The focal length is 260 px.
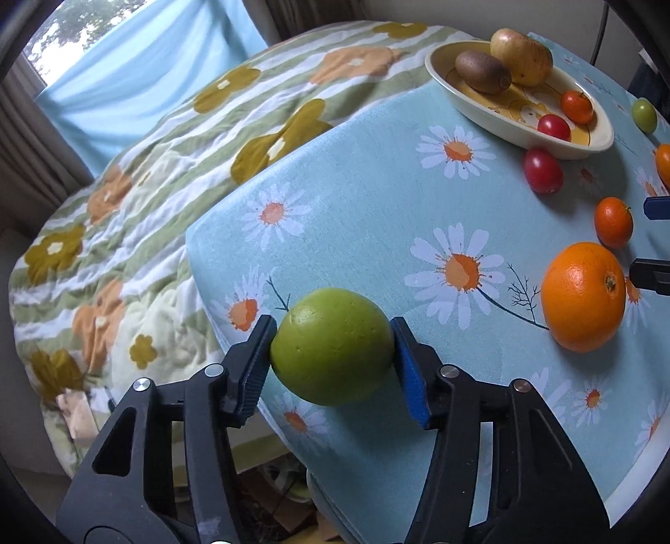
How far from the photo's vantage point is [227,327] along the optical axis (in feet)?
0.465

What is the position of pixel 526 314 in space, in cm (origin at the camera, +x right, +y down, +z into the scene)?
(10.8, 3.3, 11.1)

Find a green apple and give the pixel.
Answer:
(333,345)

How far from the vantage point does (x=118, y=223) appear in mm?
573

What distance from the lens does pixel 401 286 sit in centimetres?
13.7

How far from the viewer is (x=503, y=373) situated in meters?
0.103

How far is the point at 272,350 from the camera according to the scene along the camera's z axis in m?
0.098

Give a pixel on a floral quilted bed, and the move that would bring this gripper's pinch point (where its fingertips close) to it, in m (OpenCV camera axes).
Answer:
[147, 176], offset (-0.561, -0.275, 0.474)

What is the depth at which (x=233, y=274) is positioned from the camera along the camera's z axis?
0.543ft

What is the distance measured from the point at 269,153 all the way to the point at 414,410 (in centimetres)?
50.5

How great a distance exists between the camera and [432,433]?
0.327 feet

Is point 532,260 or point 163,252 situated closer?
point 532,260

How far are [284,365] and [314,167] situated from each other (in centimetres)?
14.9

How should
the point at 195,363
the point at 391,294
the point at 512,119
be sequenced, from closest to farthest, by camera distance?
the point at 391,294
the point at 512,119
the point at 195,363

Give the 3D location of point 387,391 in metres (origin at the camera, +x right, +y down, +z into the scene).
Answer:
(0.027, 0.068, 0.115)

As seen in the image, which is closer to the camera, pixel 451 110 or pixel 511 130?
pixel 511 130

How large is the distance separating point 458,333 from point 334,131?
18.4 centimetres

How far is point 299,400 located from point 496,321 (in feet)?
0.374

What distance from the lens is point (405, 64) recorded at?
546 mm
